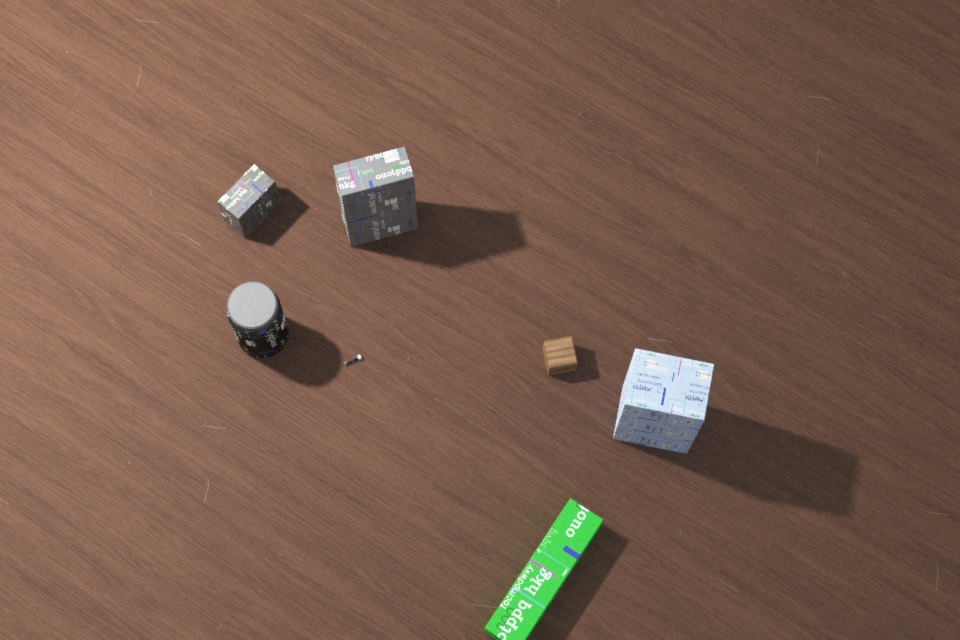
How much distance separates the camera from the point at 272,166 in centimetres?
223.2

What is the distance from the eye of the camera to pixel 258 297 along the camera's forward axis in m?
2.053

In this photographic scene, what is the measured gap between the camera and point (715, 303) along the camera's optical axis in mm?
2184

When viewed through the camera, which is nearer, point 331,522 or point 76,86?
point 331,522

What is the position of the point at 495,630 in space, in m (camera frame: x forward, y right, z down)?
(2.025, 0.018, 0.354)

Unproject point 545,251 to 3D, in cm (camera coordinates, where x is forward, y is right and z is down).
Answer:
(220.2, 8.1, -8.5)

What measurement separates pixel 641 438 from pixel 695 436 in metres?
0.082

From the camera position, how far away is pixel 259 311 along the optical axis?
6.720 ft

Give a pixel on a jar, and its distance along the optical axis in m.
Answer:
(257, 319), 2.045 m

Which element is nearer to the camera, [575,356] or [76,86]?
[575,356]

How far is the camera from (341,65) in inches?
89.53

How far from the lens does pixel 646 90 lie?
226.8 cm

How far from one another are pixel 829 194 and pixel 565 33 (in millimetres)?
396

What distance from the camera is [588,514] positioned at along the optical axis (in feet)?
6.778

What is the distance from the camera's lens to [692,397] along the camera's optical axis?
1.975 meters

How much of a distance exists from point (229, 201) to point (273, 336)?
0.180 meters

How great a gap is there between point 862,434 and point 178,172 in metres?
0.904
